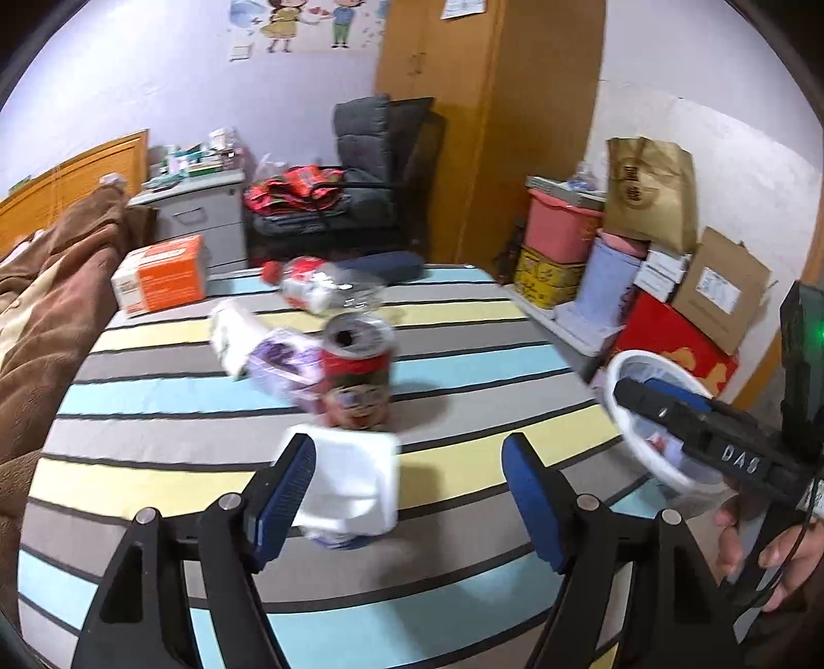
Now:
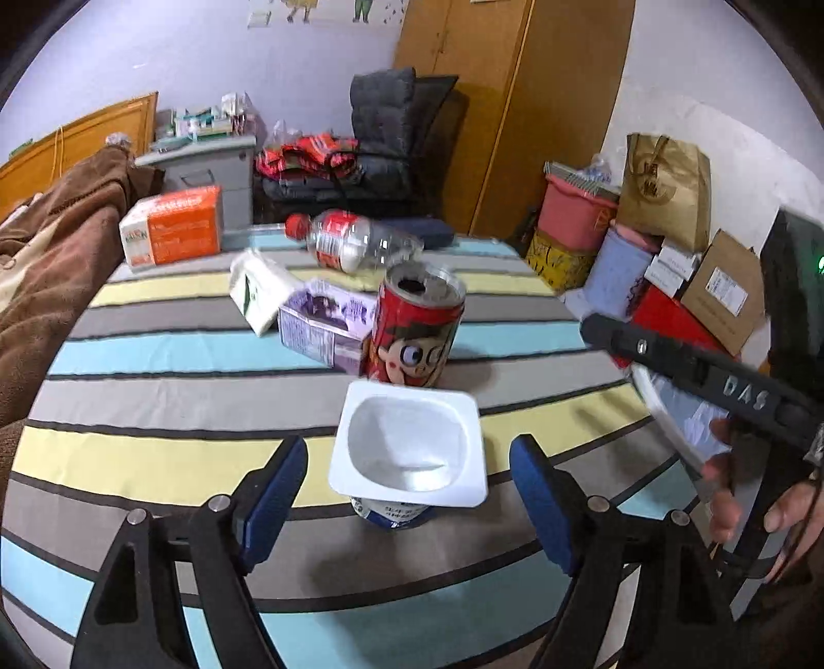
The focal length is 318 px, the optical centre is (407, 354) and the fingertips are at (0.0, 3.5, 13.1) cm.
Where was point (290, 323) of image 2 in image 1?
[258, 369]
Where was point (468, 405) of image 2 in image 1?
[386, 445]
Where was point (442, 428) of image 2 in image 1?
[365, 465]
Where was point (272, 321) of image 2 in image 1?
[244, 367]
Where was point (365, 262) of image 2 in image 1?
[332, 303]
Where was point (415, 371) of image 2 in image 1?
[358, 412]
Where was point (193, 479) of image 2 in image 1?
[179, 505]
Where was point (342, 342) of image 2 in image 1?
[298, 386]
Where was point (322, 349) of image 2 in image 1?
[285, 391]
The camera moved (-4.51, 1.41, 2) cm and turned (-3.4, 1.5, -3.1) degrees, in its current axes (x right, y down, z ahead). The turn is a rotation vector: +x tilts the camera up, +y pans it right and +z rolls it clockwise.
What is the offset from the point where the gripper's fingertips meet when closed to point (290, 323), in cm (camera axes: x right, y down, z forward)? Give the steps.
In image 1: (258, 369)
Lens distortion: too large to triangulate
Depth by eye ~ 21.2 cm
Right of the camera ~ -8.2 cm
Down from the camera ~ -2.2 cm
Offset = (right, down, depth) - fingertips = (-8.2, -2.2, 21.2) - (0.0, 3.5, 13.1) = (-8.2, -5.7, 8.1) cm
Is that point where the fingertips would close? no
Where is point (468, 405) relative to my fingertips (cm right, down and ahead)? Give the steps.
In image 1: (386, 445)
Lens distortion: small
Without the rotation = (386, 445) rotated by (3.4, -1.5, 3.1) degrees = (374, 424)
Shift in x = 374 - 468 = -94 px
Pixels from centre = 374 - 407 = -33 px
Depth = (focal length * move right - pixels from centre * move ahead) / shift = (318 * (-4.51) - (-33) * 2) / (-94) = (-1434.18 - (-66)) / (-94) = -1368.18 / (-94) = 14.6 cm
Right of the camera = (x - centre x) * depth / focal length = (468 - 407) * 14.6 / 318 = 2.8 cm
Down from the camera = (y - centre y) * depth / focal length = (405 - 354) * 14.6 / 318 = 2.3 cm
Offset = (right, down, depth) - fingertips = (2.8, 2.3, 14.6) - (0.0, 3.5, 13.1) = (2.8, -1.2, 1.5) cm
Is that point where the fingertips would close? no
